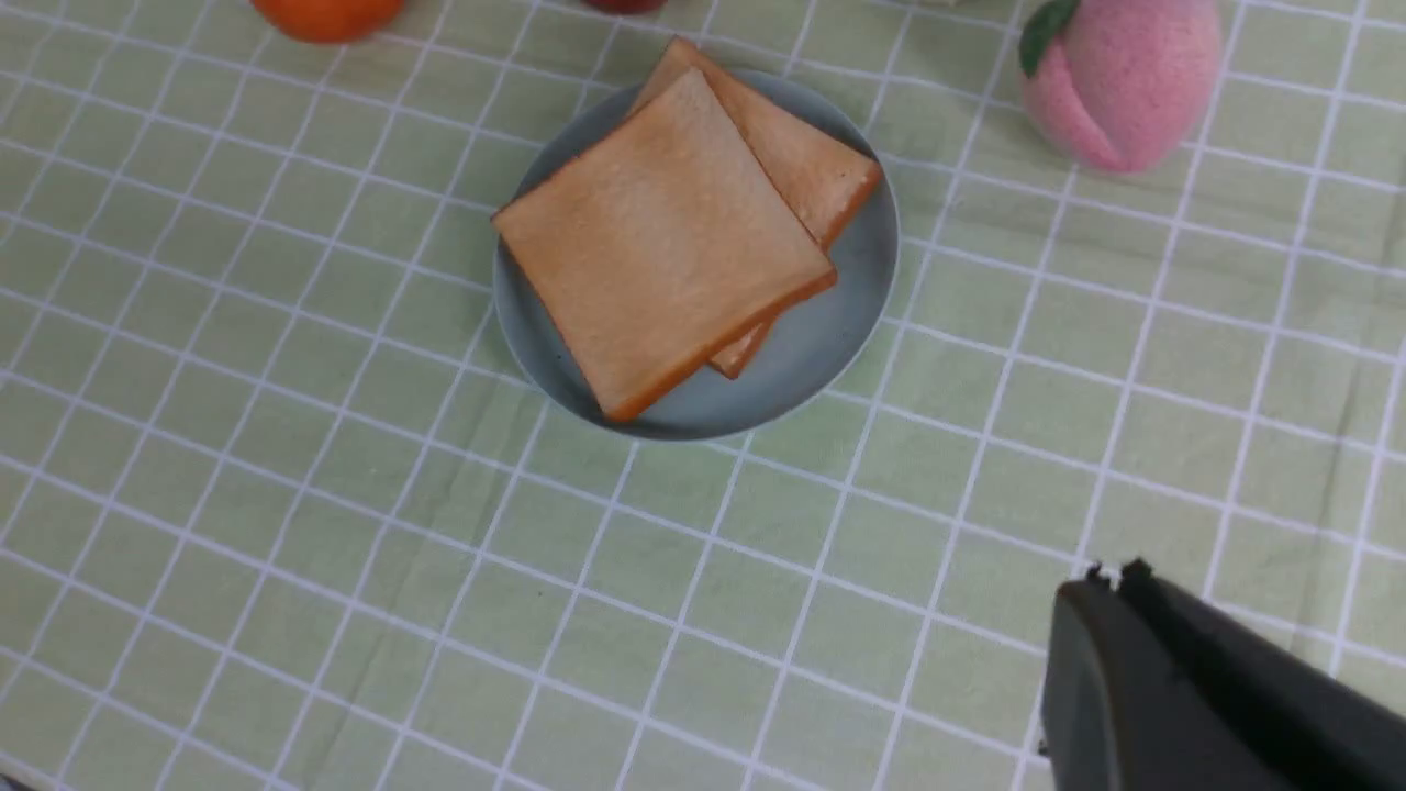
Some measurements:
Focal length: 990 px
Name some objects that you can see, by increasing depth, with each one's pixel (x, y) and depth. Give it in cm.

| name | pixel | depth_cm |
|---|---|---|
| pink peach | [1115, 86] | 38.3 |
| bread slice | [825, 181] | 42.6 |
| bread slice | [653, 251] | 42.7 |
| gray plate | [815, 341] | 43.7 |

